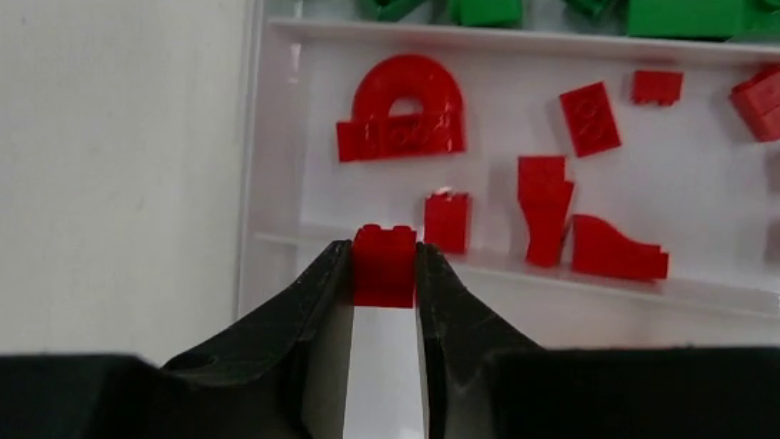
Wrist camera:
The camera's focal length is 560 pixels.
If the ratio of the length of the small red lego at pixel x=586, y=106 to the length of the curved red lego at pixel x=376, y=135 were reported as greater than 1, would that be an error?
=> Yes
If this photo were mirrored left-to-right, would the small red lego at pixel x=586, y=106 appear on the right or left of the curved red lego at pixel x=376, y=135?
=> Left
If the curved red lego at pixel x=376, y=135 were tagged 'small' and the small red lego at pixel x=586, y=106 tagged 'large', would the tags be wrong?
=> Yes
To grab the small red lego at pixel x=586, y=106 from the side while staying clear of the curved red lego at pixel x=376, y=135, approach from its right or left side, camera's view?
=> Right
